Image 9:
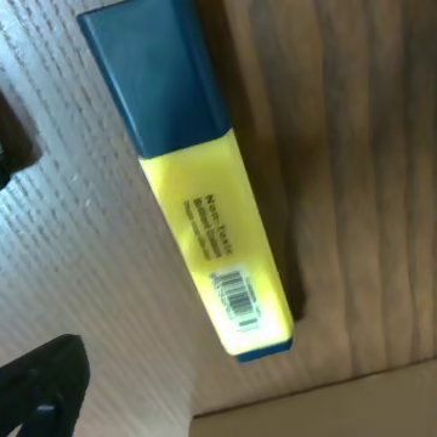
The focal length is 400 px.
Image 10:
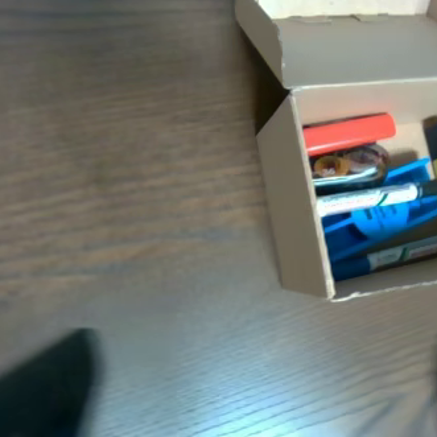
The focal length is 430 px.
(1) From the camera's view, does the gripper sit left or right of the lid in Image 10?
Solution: left
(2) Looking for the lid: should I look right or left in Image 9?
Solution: left
